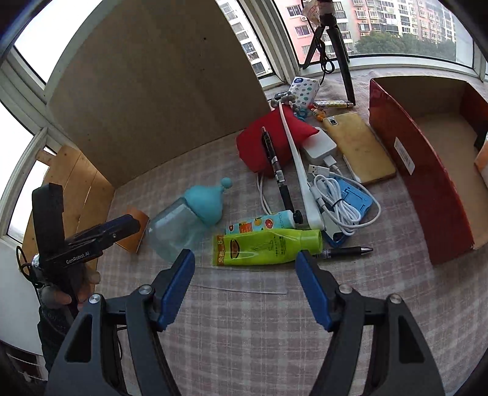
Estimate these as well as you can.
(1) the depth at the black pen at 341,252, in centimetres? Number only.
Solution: 18.9
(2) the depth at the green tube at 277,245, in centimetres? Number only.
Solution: 21.1
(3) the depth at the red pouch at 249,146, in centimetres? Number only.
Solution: 28.4
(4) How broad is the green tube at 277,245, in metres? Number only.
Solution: 0.041
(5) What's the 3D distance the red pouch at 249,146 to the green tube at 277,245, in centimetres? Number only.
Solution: 15.8
